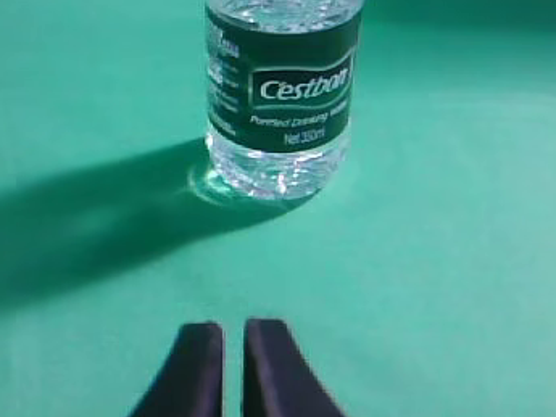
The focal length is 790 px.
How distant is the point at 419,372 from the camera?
0.903ft

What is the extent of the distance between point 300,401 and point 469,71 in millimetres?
348

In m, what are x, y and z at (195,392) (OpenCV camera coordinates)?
(-0.010, 0.021, 0.093)

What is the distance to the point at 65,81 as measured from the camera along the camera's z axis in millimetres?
396

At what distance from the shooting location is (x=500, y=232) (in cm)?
32.7

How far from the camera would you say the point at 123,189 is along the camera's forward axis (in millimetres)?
337

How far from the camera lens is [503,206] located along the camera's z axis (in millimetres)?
338

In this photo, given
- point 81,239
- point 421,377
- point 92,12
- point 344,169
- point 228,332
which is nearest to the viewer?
point 228,332

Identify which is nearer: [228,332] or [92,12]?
[228,332]

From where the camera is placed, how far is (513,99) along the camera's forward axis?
0.397 metres

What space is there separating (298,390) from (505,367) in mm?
201

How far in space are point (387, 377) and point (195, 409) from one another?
0.630 ft

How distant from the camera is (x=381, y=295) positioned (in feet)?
0.981

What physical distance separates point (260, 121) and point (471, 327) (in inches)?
4.18

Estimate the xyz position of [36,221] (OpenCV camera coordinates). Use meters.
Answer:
(-0.099, 0.005, 0.320)

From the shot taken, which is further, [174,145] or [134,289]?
[174,145]

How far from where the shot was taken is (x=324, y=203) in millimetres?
335
